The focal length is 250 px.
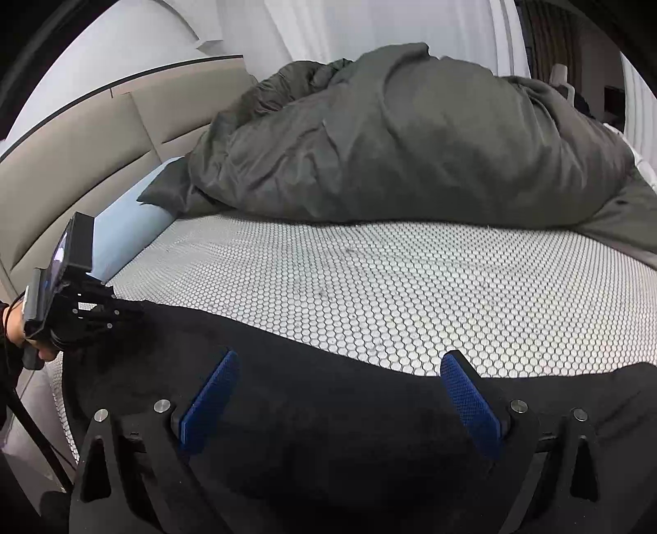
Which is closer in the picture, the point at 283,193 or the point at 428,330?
the point at 428,330

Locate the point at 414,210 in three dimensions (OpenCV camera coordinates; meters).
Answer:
(0.113, -0.107, 0.358)

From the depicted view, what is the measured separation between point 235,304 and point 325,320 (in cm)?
12.4

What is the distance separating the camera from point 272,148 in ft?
1.482

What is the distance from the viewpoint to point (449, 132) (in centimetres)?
27.8

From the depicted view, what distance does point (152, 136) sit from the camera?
0.850m

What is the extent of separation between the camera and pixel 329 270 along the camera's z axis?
1.067ft

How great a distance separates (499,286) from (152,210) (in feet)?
2.685

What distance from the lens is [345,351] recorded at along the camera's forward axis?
0.223 metres

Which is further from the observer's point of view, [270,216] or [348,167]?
[270,216]

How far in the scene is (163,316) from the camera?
0.892 ft

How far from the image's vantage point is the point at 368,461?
13.2 centimetres

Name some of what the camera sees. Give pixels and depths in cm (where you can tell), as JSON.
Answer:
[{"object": "white honeycomb-patterned bed", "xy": [390, 279], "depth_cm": 28.9}, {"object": "black pants", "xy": [311, 394]}, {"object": "bulky grey duvet", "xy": [394, 151], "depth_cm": 32.1}, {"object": "beige headboard", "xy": [81, 155]}, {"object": "pale blue pillow", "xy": [131, 222], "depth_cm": 52.7}]

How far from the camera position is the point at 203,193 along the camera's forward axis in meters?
0.548

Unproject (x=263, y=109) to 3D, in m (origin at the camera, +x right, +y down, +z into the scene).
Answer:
(-0.212, -0.477, 0.563)

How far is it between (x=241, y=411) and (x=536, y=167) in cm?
43.6

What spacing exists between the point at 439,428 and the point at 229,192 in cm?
54.3

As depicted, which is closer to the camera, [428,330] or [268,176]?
[428,330]
